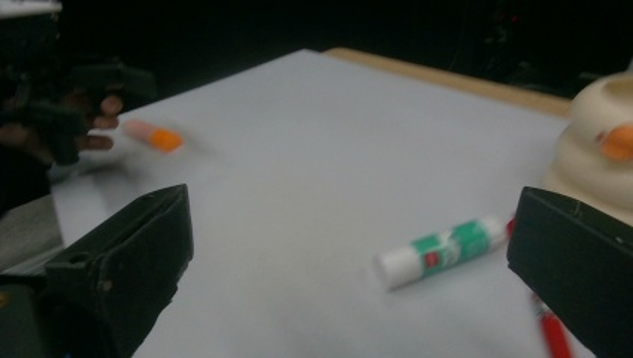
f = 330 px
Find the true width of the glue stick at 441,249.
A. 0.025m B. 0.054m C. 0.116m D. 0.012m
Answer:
A. 0.025m
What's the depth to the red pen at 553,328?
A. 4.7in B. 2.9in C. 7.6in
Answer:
C. 7.6in
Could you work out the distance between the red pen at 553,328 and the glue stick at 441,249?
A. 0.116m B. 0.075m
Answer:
B. 0.075m
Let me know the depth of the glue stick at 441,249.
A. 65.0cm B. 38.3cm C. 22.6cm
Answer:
C. 22.6cm
